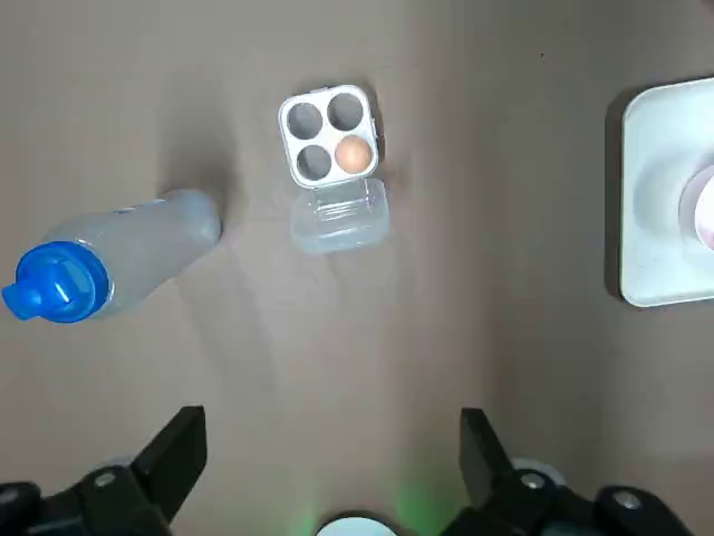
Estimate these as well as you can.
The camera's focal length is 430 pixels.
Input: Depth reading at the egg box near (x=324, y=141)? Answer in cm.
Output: 49.5
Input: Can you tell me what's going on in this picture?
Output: A view from above shows a plain surface holding a bottle, an open egg carton with one egg and a white tray, with black gripper parts at the bottom edge.
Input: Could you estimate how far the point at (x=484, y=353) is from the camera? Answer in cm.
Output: 59.5
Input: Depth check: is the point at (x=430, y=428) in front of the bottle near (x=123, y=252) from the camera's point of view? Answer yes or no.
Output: No
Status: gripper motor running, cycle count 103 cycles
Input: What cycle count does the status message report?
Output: The status message reports 103 cycles.
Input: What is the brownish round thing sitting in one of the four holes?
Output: An egg
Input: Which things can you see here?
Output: I can see a bottle with a blue cap, an egg carton, an egg, a white tray with a round object on it, and black gripper parts.
